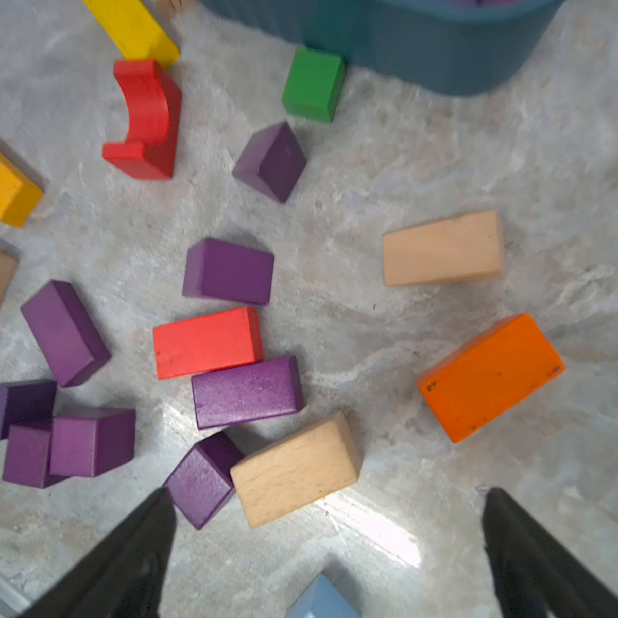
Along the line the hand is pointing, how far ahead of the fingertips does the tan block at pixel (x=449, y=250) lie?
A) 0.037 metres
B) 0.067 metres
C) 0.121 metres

C

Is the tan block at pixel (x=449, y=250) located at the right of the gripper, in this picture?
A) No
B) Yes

B

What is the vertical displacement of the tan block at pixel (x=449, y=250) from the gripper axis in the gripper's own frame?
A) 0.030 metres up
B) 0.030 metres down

A

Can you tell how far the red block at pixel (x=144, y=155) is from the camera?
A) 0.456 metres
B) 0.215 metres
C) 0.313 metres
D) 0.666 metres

B

